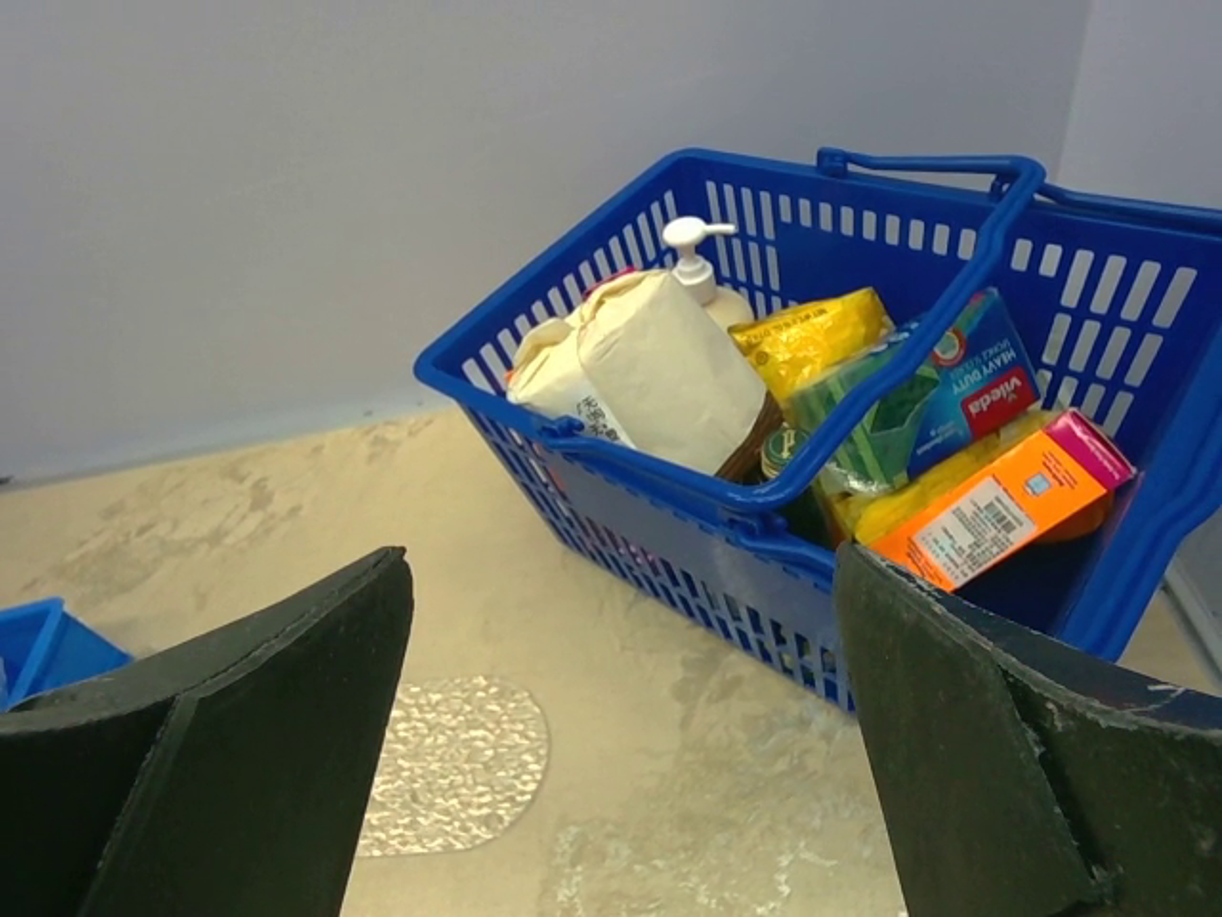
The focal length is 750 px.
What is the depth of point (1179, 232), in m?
0.377
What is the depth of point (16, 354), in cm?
74.6
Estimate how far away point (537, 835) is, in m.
0.451
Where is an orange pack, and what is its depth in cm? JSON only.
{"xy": [1062, 469], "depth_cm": 35.7}
